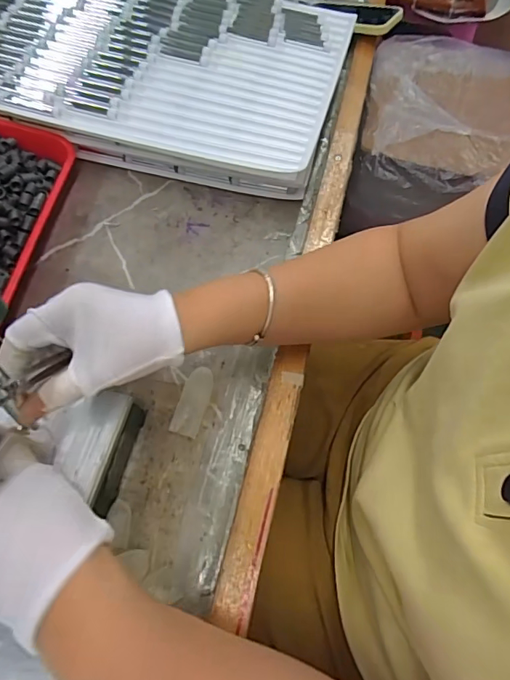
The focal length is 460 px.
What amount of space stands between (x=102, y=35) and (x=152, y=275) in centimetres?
32.3

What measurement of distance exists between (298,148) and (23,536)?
0.403m

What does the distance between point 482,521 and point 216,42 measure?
0.569 meters

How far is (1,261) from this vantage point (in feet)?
1.487

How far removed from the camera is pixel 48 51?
0.503m

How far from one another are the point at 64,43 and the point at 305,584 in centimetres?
64.5

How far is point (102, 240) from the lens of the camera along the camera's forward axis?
481 mm

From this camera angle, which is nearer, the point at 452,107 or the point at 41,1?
the point at 41,1

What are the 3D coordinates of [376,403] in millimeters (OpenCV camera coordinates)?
(124, 58, 474)

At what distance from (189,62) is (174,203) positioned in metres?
0.183

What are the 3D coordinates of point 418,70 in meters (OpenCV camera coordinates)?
(0.361, -0.600, 0.911)

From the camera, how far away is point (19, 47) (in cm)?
50.7

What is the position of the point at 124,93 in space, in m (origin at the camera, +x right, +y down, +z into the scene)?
(-0.147, -0.282, 0.483)

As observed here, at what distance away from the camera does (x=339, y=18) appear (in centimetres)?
55.9

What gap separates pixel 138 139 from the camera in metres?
0.457

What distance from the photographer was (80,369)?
29.8cm

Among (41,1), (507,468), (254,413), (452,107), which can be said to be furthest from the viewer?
(452,107)

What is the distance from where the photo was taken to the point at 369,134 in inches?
32.23

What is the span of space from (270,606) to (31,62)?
2.043 ft

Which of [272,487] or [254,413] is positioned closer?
[272,487]

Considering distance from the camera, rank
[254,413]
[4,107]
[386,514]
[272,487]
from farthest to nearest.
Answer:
[4,107] → [254,413] → [272,487] → [386,514]

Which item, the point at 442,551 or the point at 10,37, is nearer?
the point at 442,551

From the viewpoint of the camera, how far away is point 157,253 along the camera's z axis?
0.478m
